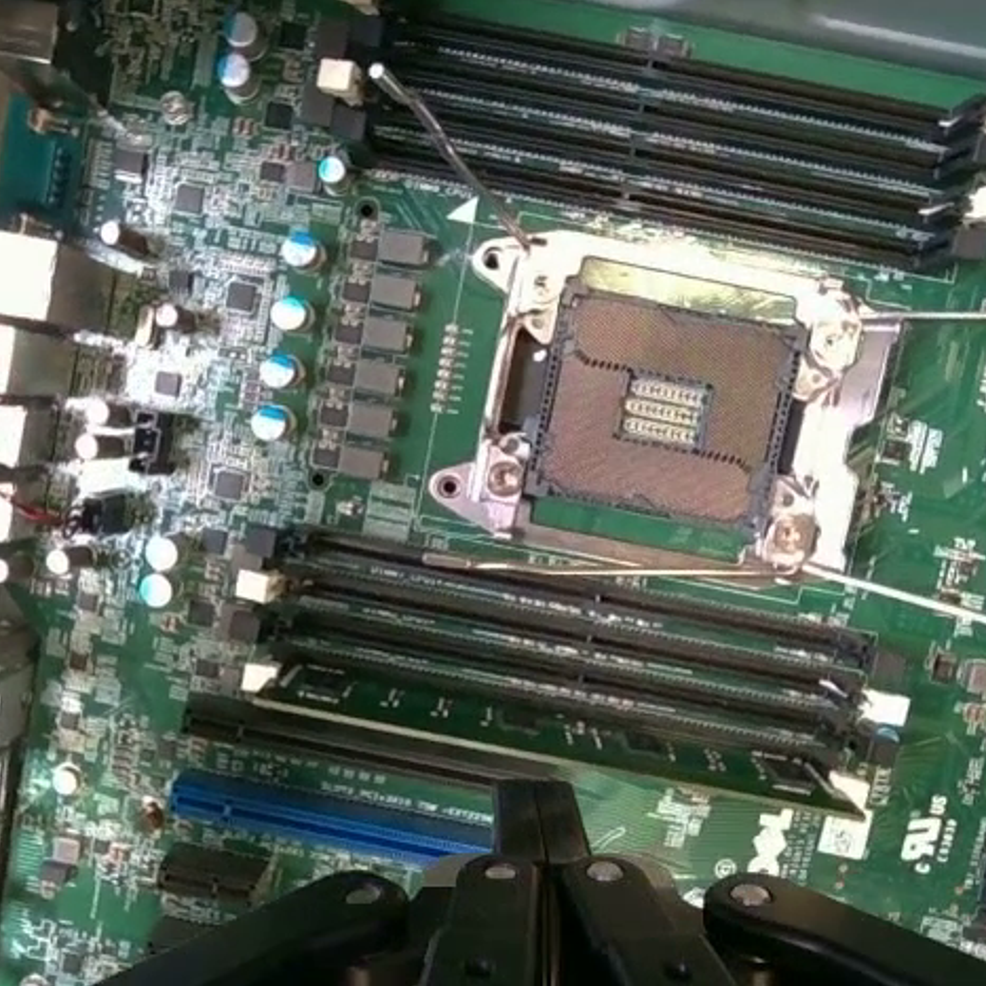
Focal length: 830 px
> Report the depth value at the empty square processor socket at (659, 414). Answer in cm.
20.4cm.
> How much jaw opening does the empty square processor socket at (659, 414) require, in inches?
2.3in.
